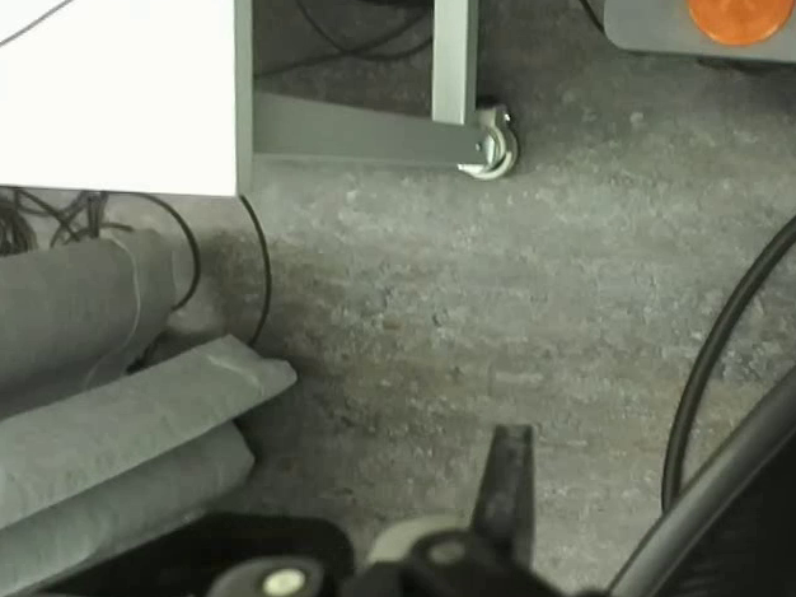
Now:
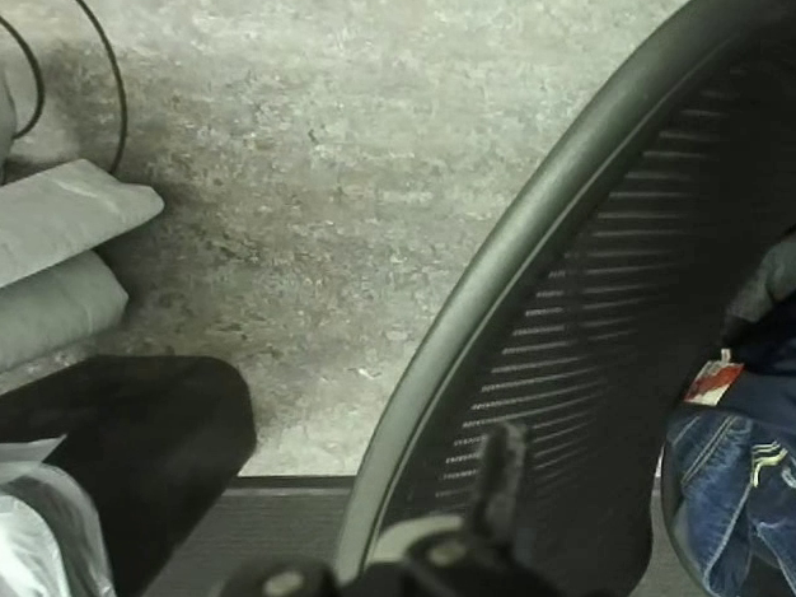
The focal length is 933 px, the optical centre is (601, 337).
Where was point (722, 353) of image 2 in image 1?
out of view
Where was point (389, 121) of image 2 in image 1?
[507, 308]
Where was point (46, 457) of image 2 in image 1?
out of view
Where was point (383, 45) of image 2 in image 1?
[507, 241]
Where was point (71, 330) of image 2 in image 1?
[204, 491]
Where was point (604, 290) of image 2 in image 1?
[755, 536]
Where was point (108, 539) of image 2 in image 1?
out of view
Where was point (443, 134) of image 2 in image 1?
[556, 321]
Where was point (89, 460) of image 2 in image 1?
out of view
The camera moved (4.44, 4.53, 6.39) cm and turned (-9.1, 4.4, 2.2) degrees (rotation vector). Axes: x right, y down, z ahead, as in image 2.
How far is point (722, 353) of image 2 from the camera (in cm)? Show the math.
Same point in image 1: out of view, so can't triangulate
Depth ≈ 67.3 cm
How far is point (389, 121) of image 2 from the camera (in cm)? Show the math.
Same point in image 1: (507, 308)
Lens distortion: small
Corrected for the turn = (507, 308) rotated by (9.1, -4.4, -2.2) degrees = (427, 162)
Parallax in y = 162 − 121 = 41 px
Pixels from centre = 162 − 337 = -175 px
Depth = (focal length × move down − pixels from centre × move ahead) ÷ parallax = (933 × 4.53 − (-175) × 6.39) ÷ 41 = (4226.49 − (-1118.25)) ÷ 41 = 5344.74 ÷ 41 = 130.4 cm
